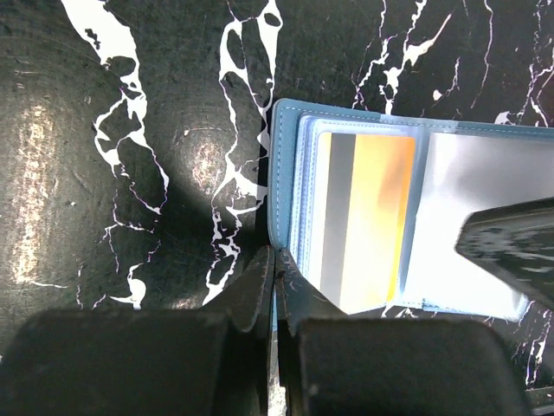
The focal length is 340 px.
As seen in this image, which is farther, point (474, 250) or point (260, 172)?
point (260, 172)

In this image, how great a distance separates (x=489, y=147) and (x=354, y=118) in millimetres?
73

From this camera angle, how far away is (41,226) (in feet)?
0.396

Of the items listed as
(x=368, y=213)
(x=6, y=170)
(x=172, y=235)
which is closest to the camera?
(x=6, y=170)

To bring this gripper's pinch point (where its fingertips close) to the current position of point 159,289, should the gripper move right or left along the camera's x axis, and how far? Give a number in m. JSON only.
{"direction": "left", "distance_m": 0.048}

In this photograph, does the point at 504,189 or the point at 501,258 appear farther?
the point at 504,189

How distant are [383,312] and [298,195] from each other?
0.095m

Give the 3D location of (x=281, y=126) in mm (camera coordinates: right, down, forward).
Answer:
(1, -35, 140)

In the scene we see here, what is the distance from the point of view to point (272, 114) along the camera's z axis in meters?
0.141

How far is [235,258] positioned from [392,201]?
82 millimetres

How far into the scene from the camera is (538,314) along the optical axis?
0.871ft

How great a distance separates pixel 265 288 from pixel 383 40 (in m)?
0.131

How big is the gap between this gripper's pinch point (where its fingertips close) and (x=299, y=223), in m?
0.018

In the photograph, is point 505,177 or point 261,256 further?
point 505,177

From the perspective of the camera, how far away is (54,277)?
0.413 ft

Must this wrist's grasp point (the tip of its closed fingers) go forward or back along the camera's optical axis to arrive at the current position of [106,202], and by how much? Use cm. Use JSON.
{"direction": "back", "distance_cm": 2.2}

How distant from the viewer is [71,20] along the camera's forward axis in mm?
111

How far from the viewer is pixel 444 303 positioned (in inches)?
7.23

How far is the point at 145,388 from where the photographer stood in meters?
0.029

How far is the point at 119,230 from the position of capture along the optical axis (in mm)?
131

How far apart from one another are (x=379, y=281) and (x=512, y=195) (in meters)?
0.079

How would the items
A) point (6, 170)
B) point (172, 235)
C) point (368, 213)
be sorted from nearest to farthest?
1. point (6, 170)
2. point (172, 235)
3. point (368, 213)

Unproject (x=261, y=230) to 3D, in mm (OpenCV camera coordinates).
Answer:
(-7, 9, 155)

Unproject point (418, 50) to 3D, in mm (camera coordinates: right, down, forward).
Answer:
(70, -80, 167)

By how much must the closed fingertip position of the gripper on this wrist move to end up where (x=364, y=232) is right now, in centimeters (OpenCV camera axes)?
(4.4, -0.9, 1.5)

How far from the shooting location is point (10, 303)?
0.122m

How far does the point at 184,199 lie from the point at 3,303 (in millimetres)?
75
